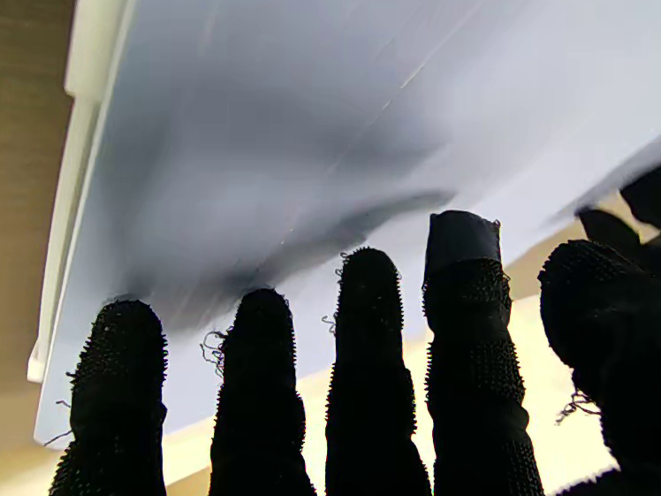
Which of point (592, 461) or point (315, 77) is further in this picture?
point (592, 461)

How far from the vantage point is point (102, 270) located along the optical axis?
113 mm

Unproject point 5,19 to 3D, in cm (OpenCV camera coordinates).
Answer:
(-5.7, -4.0, 8.7)

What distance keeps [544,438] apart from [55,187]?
0.674 m

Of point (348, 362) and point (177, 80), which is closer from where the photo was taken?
point (177, 80)

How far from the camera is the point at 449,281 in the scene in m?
0.121

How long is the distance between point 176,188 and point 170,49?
0.031 meters

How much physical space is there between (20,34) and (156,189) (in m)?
0.037

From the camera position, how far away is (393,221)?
14.4cm

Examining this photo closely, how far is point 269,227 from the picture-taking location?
12.1 cm

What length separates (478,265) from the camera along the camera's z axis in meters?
0.121

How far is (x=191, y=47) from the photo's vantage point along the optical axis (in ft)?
0.238

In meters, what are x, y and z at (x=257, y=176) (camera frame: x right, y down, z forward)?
(-0.015, -0.015, 0.102)

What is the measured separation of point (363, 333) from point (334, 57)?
67 millimetres

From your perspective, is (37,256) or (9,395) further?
(9,395)

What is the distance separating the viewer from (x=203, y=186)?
99 millimetres

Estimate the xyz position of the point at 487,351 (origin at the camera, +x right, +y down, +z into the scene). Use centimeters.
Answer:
(3.8, 2.5, 11.4)

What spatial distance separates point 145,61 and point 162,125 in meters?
0.012

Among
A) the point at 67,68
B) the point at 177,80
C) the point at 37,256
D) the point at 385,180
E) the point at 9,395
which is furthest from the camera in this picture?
the point at 9,395

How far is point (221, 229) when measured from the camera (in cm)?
11.4

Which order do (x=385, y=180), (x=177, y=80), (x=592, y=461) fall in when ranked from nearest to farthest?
1. (x=177, y=80)
2. (x=385, y=180)
3. (x=592, y=461)

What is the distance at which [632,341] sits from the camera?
6.6 centimetres

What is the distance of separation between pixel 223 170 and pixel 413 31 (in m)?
0.044
